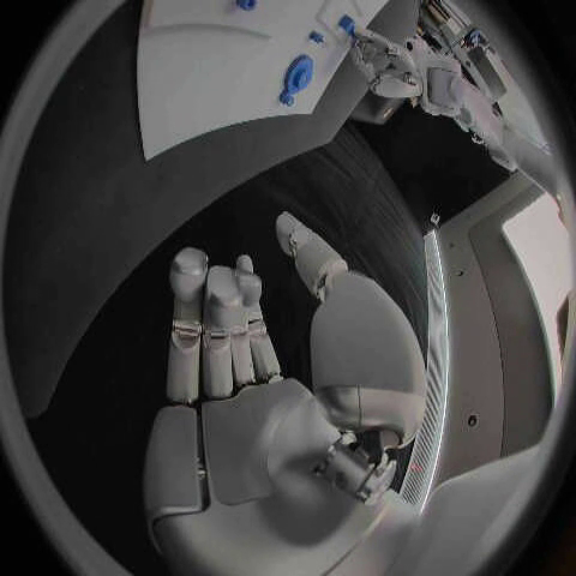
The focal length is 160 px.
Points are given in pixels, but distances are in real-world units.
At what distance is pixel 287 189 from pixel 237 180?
28.88 inches

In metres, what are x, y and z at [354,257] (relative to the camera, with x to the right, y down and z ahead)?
(0.513, -0.173, 1.103)

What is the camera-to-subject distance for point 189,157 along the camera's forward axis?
17.6 cm

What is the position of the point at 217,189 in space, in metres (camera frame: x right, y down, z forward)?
(-0.138, -0.165, 0.299)

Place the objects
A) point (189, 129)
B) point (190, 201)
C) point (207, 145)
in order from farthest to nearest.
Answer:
point (190, 201) > point (207, 145) > point (189, 129)

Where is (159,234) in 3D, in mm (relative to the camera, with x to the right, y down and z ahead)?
(-219, -74, 229)

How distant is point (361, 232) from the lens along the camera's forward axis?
49.12 inches

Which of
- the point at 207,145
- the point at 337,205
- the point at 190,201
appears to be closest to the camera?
the point at 207,145

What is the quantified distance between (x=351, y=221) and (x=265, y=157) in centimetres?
104.7

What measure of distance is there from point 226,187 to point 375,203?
5.844ft

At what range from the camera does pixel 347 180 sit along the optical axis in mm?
1397

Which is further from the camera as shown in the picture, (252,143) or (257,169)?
(257,169)

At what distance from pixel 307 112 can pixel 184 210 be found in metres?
0.34

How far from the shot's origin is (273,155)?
0.38 meters

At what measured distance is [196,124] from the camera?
14.2 cm

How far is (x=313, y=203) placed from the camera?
1.06 metres

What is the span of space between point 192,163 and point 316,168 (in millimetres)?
1274

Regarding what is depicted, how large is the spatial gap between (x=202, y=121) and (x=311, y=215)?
940 millimetres

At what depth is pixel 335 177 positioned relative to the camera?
4.288 ft

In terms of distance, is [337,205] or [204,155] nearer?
[204,155]

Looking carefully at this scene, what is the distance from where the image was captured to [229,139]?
0.22 meters

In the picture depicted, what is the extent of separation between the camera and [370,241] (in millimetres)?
1268

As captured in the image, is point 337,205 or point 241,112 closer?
point 241,112
